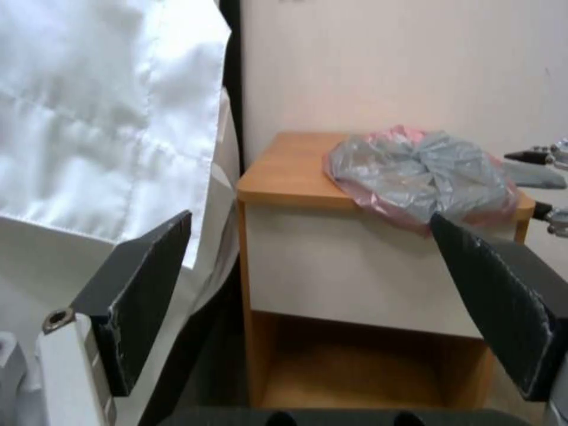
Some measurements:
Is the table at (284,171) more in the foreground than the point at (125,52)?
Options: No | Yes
No
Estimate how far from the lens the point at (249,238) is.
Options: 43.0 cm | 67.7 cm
43.0 cm
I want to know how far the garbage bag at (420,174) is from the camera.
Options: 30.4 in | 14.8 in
14.8 in
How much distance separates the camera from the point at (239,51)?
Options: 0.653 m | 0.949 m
0.653 m
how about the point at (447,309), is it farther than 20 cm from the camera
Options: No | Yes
Yes
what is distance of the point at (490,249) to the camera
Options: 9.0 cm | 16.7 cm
9.0 cm
